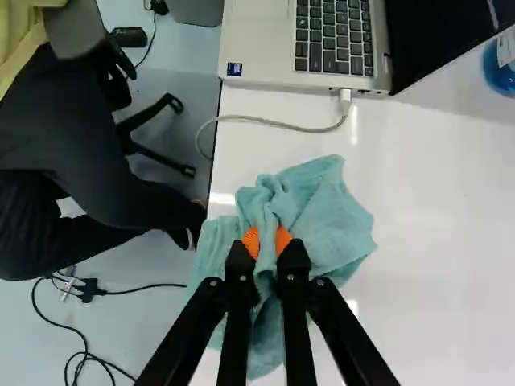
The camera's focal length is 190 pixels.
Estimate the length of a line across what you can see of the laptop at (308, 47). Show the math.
Real size ≈ 26.7 cm
Endpoints: (220, 47), (471, 47)
Size in the image = 471 - 220 = 251 px
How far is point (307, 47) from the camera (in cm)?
24.5
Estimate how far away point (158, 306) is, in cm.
92.0
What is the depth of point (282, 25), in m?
0.248
